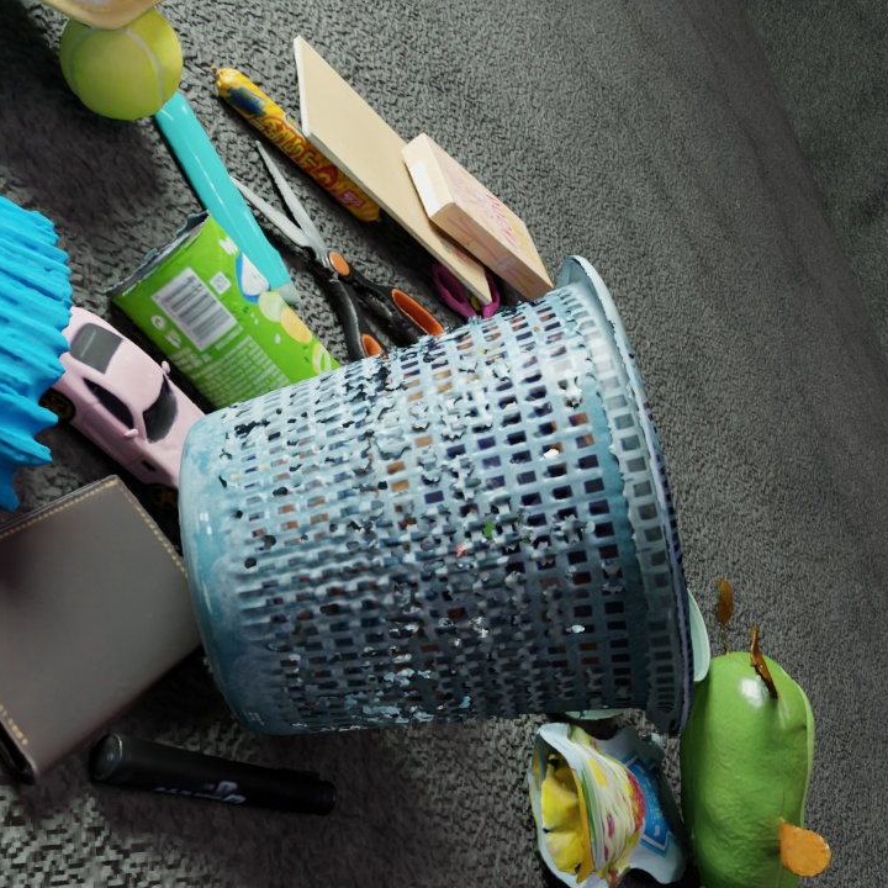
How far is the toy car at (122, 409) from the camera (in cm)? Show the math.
Opposite edges: (70, 308), (203, 415)
True size ≈ 8.3 cm
Size in the image = √((203 − 70)² + (415 − 308)²) = 171 px
Focal length ≈ 1130 px
Distance from the camera = focal length × true size ÷ size in the image = 1130 × 8.3 ÷ 171 = 54.8 cm
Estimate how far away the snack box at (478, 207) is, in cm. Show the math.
Opposite edges: (402, 149), (553, 286)
True size ≈ 17.0 cm
Size in the image = √((553 − 402)² + (286 − 149)²) = 204 px
Distance from the camera = focal length × true size ÷ size in the image = 1130 × 17.0 ÷ 204 = 94.2 cm
